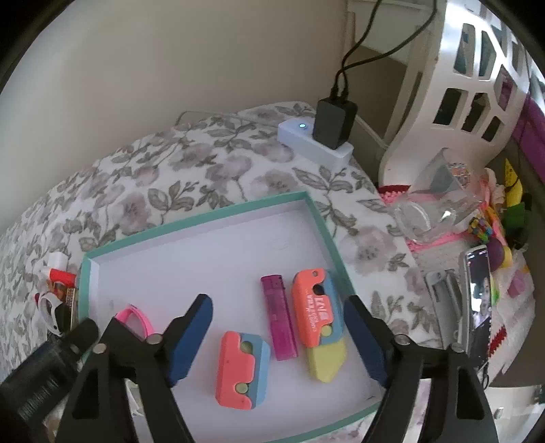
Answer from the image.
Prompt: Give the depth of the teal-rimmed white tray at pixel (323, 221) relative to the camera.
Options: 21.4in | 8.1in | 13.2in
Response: 8.1in

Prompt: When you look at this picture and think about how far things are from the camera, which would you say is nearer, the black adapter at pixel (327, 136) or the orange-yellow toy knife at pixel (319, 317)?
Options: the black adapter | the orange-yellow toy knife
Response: the orange-yellow toy knife

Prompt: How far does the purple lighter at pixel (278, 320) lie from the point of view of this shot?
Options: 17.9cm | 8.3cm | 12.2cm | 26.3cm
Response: 17.9cm

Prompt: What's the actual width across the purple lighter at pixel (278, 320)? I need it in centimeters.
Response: 2.1cm

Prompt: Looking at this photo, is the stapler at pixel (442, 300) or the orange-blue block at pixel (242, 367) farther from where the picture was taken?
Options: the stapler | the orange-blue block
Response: the stapler

